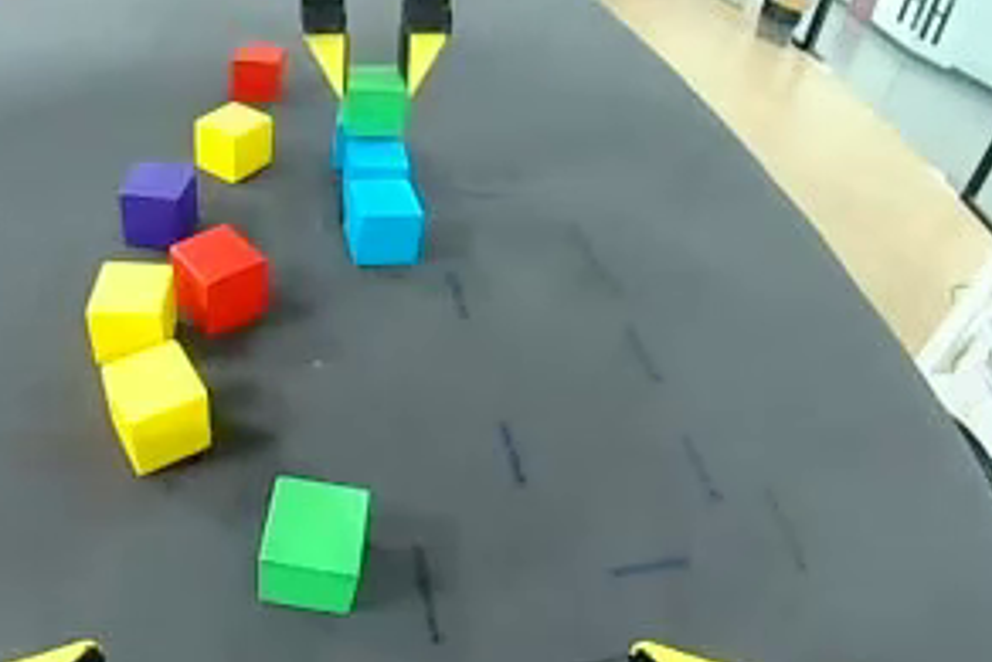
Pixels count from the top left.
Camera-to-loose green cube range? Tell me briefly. 0.207 meters, roughly.
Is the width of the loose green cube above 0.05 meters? No.
